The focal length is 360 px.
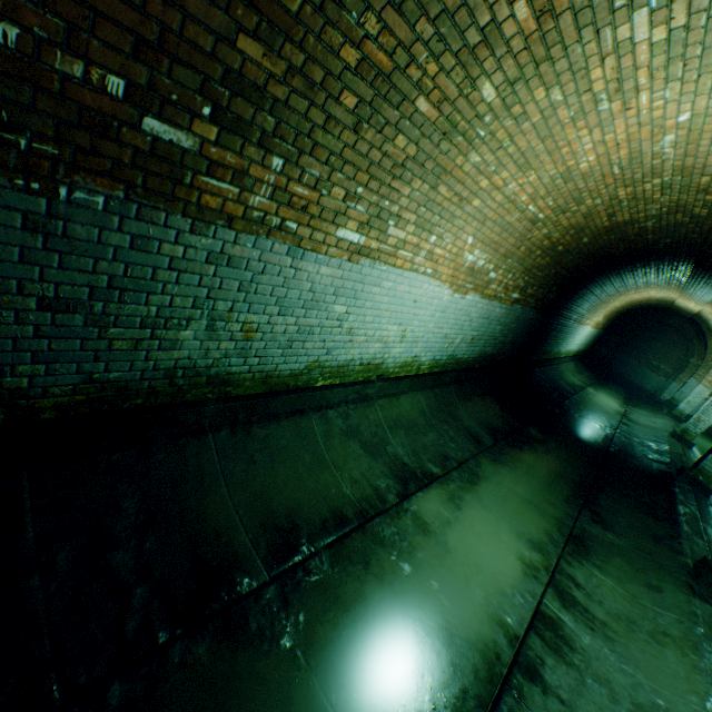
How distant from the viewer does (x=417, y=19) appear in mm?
2078

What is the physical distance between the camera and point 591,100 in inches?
120

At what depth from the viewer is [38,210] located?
1.76m

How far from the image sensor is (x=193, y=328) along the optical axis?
2740 mm

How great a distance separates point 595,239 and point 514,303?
1779 mm

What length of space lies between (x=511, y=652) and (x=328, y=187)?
4.34 m

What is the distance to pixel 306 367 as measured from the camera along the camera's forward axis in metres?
3.98

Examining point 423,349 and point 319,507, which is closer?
point 319,507

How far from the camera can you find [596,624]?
3.76 meters

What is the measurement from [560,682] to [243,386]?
3808mm

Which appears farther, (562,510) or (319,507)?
(562,510)

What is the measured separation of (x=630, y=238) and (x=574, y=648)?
704cm

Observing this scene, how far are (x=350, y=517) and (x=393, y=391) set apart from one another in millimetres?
2417

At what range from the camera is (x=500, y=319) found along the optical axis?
7367 millimetres

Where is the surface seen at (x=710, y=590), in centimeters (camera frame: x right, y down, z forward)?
(453, 299, 455)

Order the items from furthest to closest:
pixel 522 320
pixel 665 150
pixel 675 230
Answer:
1. pixel 522 320
2. pixel 675 230
3. pixel 665 150

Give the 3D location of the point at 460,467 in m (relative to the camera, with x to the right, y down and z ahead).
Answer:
(1.63, 1.75, 5.57)

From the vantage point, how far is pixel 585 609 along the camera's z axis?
391cm

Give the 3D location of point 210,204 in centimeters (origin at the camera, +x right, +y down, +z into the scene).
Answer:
(-93, -97, 227)

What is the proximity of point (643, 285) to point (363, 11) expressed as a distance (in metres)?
14.5

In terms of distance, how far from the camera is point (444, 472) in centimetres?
505

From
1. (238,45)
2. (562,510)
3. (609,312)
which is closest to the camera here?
(238,45)

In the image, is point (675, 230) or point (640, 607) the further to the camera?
point (675, 230)
